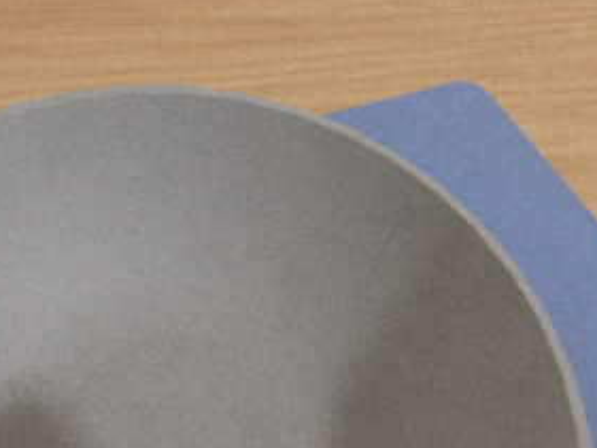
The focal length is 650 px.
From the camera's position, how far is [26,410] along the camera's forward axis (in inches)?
6.23

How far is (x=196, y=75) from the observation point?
24.9cm

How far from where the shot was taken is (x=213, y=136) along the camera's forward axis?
0.18 meters

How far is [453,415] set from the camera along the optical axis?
0.16 meters

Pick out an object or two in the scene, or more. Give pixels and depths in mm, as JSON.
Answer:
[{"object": "bowl", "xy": [166, 398], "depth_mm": 168}]

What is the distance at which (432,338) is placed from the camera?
0.17 metres

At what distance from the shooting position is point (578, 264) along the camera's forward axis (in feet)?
0.76

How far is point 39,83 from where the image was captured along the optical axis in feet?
0.76
